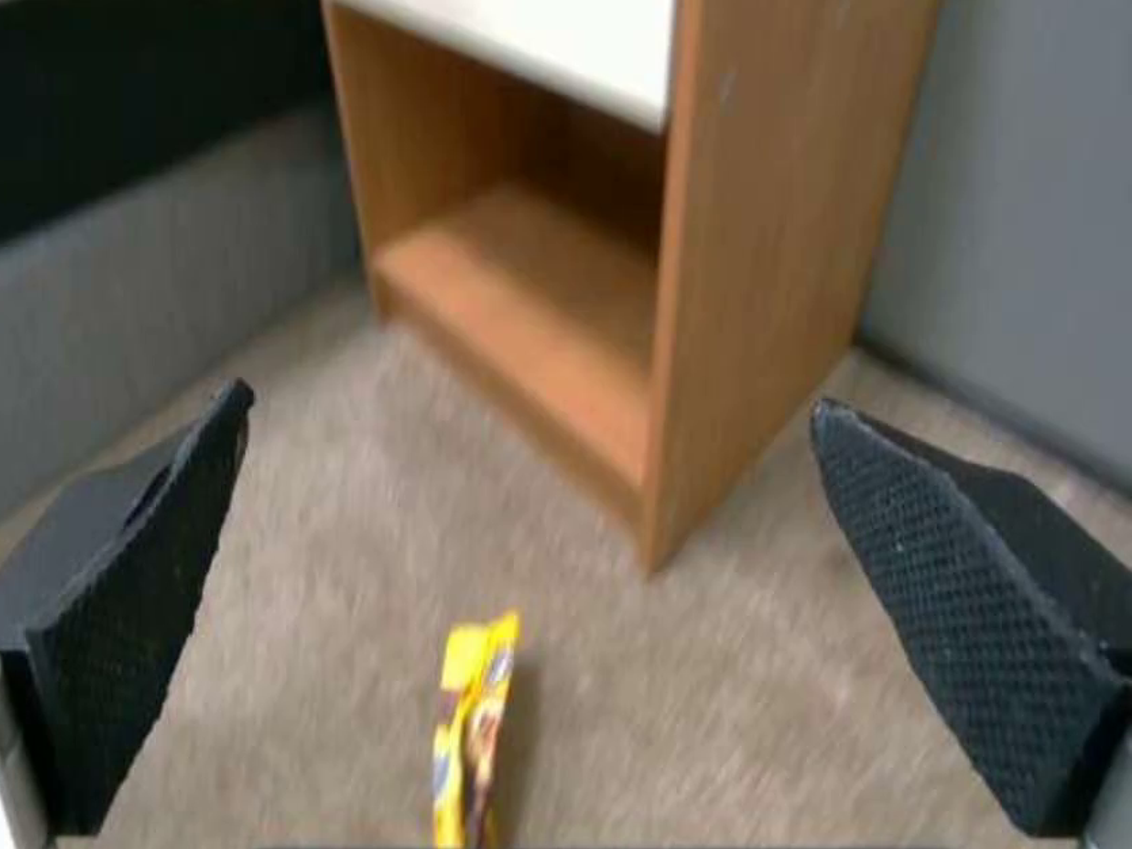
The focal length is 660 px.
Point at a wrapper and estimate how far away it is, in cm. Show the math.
Position in the image: (476, 730)
Opposite edges: (437, 726), (499, 734)
Size in the image = √((499 − 437)² + (734 − 726)²) = 63 px
Physical size ≈ 3.8 cm
Depth = focal length × physical size / size in the image = 660 × 3.8 / 63 = 39.8 cm
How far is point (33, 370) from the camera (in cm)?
56.4
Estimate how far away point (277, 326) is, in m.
0.703
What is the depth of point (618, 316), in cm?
55.2
